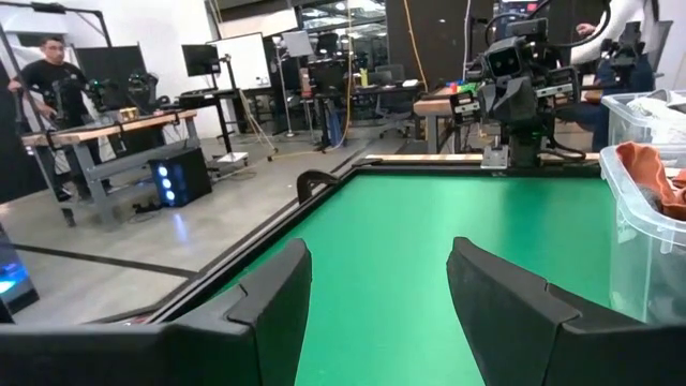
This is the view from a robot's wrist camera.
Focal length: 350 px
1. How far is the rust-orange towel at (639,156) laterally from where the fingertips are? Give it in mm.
Right 219mm
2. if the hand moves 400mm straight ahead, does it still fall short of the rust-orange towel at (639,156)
No
